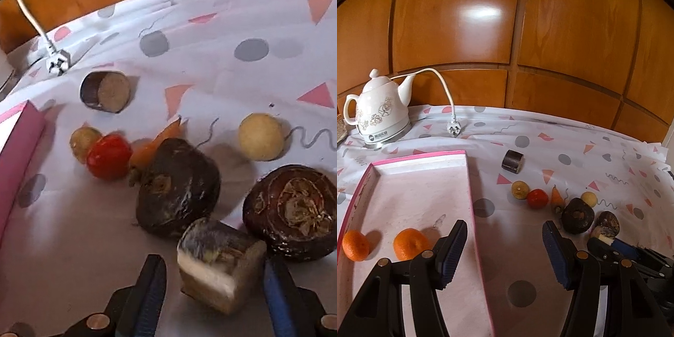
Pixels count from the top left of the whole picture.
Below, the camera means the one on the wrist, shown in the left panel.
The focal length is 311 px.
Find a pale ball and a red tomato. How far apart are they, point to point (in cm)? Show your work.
Pale ball: at (261, 137), depth ≈ 16.1 cm
Red tomato: at (108, 157), depth ≈ 18.2 cm
Difference across the image ≈ 9.0 cm
Depth difference = 18.2 − 16.1 = 2.1 cm
Distance = √(difference across the image² + depth difference²) = √(9.0² + 2.1²) = 9.2 cm
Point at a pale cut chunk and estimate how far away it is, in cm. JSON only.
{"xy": [219, 265], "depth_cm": 10.5}
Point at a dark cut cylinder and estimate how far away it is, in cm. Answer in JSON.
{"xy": [106, 91], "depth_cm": 22.8}
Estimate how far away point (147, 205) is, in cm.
14.7
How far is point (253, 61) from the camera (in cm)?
23.6
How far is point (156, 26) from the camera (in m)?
0.334
